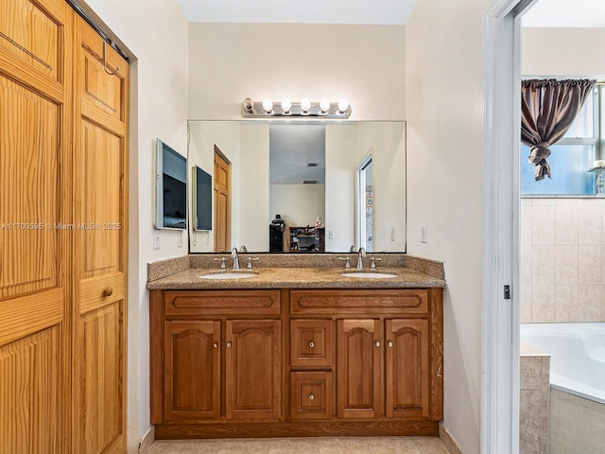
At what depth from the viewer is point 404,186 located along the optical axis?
2.65m

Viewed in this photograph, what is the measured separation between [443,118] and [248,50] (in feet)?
4.92

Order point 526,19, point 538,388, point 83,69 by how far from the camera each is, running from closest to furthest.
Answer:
1. point 83,69
2. point 538,388
3. point 526,19

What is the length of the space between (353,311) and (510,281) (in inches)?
32.5

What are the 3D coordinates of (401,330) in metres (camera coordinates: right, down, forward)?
(0.56, 0.59, 2.02)

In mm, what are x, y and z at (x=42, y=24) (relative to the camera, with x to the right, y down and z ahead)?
(-835, -650, 1141)

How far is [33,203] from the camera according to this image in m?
1.12

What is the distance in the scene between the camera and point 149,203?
190 centimetres

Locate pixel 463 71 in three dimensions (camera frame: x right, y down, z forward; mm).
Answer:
(785, -757, 1731)

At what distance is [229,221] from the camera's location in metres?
2.66

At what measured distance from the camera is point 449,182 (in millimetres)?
1901

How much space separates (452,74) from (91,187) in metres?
1.80

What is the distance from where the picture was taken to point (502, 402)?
1.48 meters

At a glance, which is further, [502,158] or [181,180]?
[181,180]

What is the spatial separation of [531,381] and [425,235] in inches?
36.9

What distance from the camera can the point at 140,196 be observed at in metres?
1.77

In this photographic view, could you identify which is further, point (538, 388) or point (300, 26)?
point (300, 26)

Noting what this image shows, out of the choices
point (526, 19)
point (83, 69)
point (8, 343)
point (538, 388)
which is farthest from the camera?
point (526, 19)

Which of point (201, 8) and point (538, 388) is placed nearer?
point (538, 388)

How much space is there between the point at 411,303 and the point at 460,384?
0.46 m

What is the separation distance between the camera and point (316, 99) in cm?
264

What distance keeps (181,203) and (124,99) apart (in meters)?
0.80

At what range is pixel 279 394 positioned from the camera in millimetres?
1979
